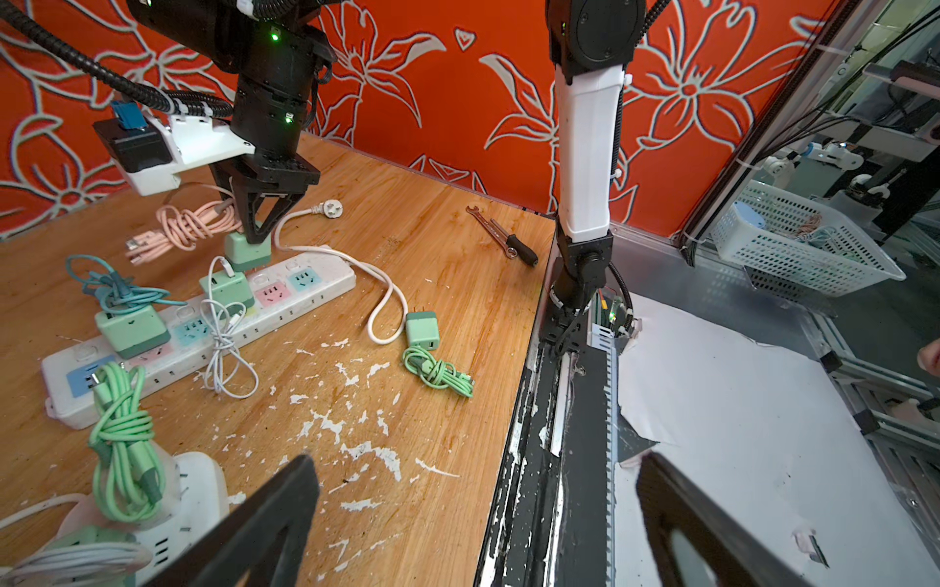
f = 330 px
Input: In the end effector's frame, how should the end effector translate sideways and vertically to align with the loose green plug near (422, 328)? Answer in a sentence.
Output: The gripper should go 2.7 inches to the left and 6.4 inches down.
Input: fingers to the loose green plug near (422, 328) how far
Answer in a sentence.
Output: The loose green plug near (422, 328) sits 14.0 inches from the gripper's fingertips.
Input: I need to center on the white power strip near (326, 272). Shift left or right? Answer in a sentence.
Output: Relative to my fingers, the white power strip near (326, 272) is on my left.
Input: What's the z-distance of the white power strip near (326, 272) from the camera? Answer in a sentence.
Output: The camera is separated from the white power strip near (326, 272) by 18.5 inches.
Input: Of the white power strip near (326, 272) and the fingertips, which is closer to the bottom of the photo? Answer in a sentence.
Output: The fingertips are closer to the bottom edge than the white power strip near (326, 272).
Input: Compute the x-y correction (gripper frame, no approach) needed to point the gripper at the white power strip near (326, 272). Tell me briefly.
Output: Move 8.3 inches to the left and 4.4 inches down.
